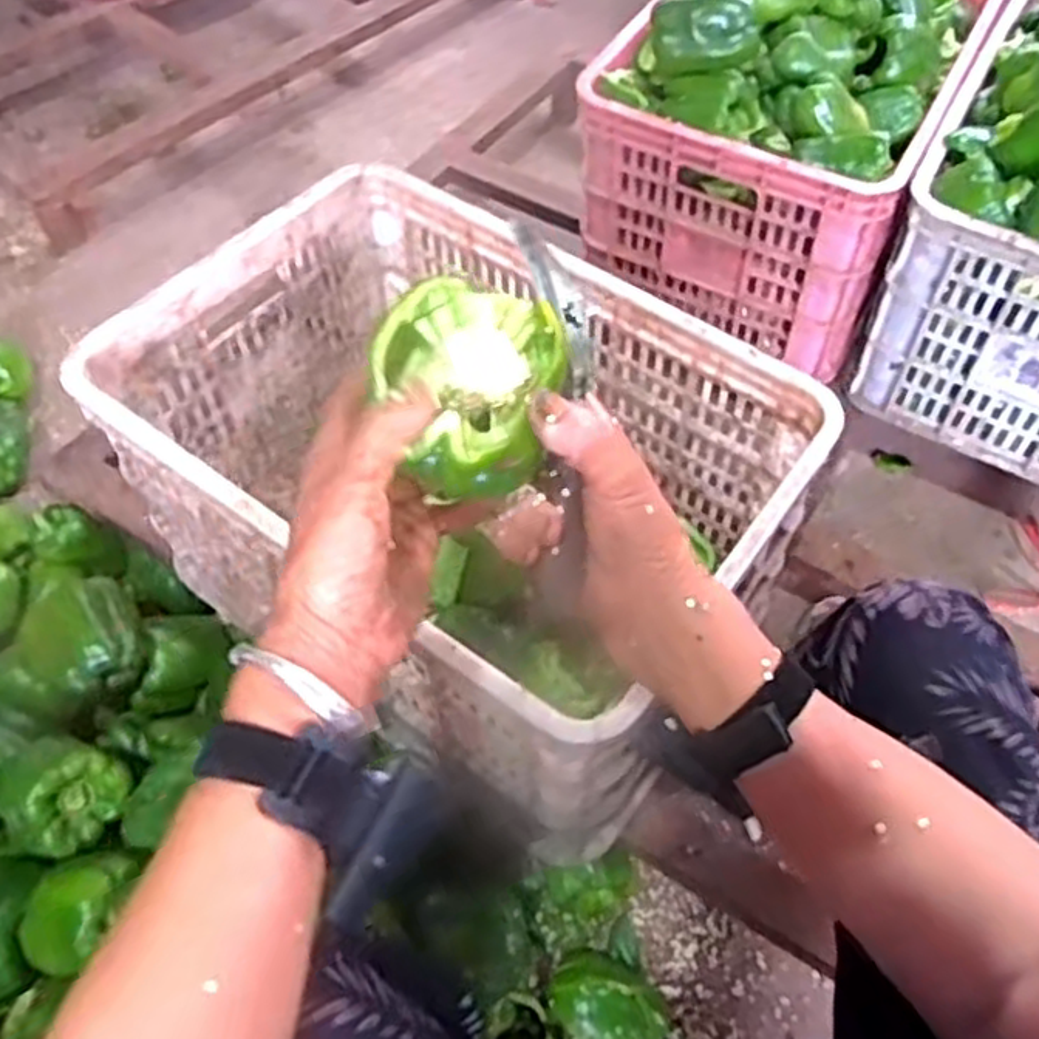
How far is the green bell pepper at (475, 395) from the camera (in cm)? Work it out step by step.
Edge pixels: (456, 275), (456, 503)
Real size ≈ 10.5 cm
Size in pixels = 503 − 275 = 228 px
Focal length ≈ 970 px
Depth = focal length × real size ÷ size in pixels = 970 × 10.5 ÷ 228 = 44.7 cm
